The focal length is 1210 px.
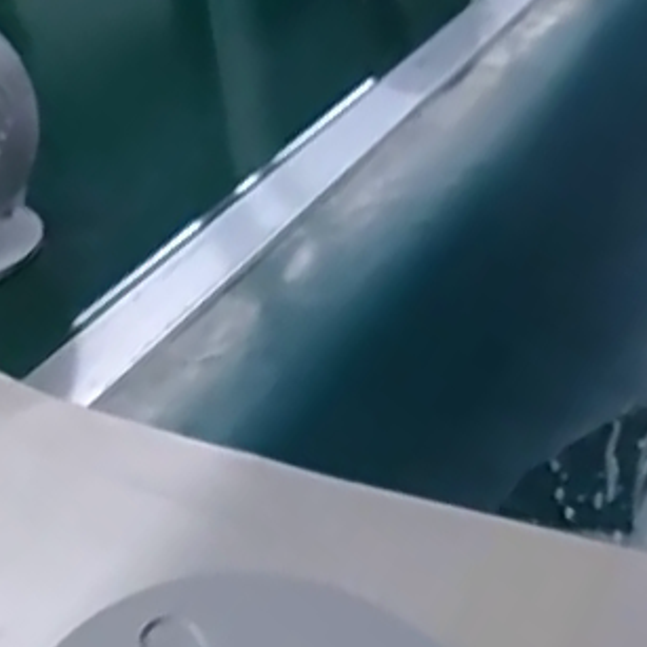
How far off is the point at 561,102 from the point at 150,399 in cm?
32.5

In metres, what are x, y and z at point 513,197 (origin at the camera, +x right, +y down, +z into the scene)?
(0.096, -0.064, 0.604)

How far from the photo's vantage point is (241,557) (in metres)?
0.408

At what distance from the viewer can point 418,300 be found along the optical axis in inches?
21.41

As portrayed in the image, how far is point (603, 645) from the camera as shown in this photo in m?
0.373

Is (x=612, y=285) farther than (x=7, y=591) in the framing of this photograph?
Yes

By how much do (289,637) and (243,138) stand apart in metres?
1.267

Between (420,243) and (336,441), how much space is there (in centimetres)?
15.7

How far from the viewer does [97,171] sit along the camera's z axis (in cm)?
157.6

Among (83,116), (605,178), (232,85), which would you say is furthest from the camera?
(83,116)

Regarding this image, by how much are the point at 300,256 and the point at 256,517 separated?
178 millimetres

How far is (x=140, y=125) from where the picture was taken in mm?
1517

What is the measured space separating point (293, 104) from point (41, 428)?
92.5 cm

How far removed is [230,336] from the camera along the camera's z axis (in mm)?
521

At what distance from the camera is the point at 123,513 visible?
16.76 inches

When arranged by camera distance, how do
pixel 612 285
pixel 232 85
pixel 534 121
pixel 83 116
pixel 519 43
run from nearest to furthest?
pixel 612 285 → pixel 534 121 → pixel 519 43 → pixel 232 85 → pixel 83 116

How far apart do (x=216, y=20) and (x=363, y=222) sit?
832mm

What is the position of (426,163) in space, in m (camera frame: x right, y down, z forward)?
(0.057, -0.088, 0.657)

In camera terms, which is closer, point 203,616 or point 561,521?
point 203,616

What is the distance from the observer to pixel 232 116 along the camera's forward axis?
55.92 inches

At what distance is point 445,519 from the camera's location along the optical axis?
41.5cm

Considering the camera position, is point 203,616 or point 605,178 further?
point 605,178

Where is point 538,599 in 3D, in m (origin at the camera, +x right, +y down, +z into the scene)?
(0.068, 0.088, 0.384)
